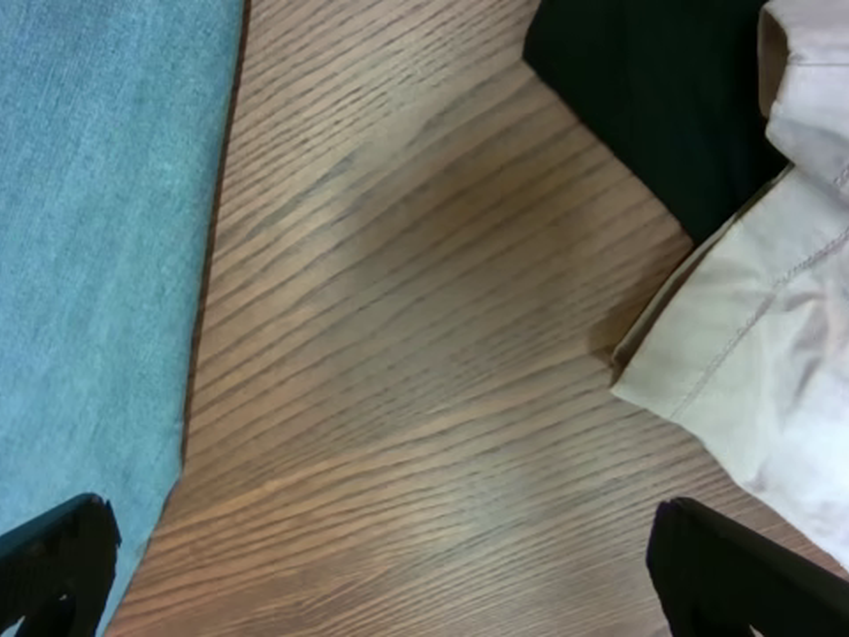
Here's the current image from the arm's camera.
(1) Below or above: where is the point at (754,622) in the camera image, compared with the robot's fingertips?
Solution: The point at (754,622) appears below the robot's fingertips in the camera image.
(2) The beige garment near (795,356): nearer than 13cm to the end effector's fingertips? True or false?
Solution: false
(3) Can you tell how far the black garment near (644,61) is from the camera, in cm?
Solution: Roughly 20.4cm from the viewpoint.
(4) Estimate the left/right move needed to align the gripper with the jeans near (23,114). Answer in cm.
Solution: Looks like 15.4cm to the left.
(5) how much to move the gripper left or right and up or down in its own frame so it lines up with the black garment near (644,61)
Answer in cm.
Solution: Go 9.3cm to the right and 7.0cm up.
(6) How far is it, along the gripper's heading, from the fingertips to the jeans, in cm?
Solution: The jeans are 18.4cm ahead.
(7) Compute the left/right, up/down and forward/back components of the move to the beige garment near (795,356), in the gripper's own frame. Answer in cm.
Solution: The gripper should go 15.8cm to the right, 3.4cm down and 12.2cm forward.
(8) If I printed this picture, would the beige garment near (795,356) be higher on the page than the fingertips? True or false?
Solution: True.
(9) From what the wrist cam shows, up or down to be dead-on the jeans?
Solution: It's up.
